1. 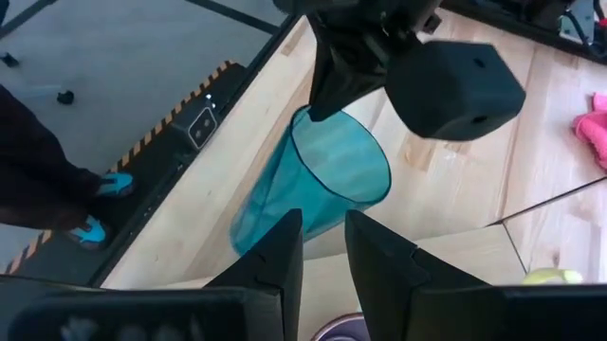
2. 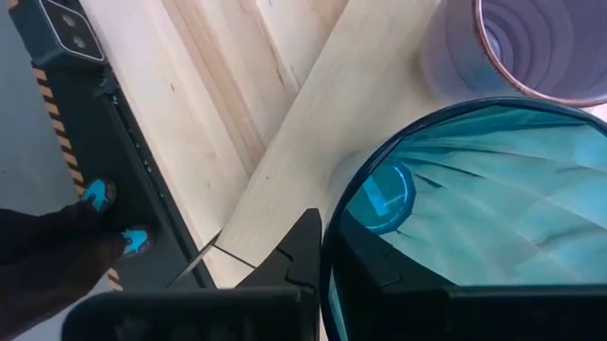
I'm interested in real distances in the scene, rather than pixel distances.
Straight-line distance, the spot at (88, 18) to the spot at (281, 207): 23.7 centimetres.
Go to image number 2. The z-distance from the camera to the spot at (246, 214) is 23.4 centimetres.
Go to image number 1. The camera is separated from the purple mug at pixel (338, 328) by 26.7 centimetres.
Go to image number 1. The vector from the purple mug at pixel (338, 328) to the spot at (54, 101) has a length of 166.3 centimetres.
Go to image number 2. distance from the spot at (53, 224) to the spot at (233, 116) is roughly 91.5 centimetres
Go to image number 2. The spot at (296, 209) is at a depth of 23.3 centimetres.
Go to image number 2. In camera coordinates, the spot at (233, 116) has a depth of 27.2 centimetres.
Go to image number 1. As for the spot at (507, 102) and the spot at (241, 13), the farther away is the spot at (241, 13).
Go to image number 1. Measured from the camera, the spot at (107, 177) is 116.2 centimetres away.
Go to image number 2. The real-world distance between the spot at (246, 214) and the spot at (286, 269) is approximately 17.4 centimetres.
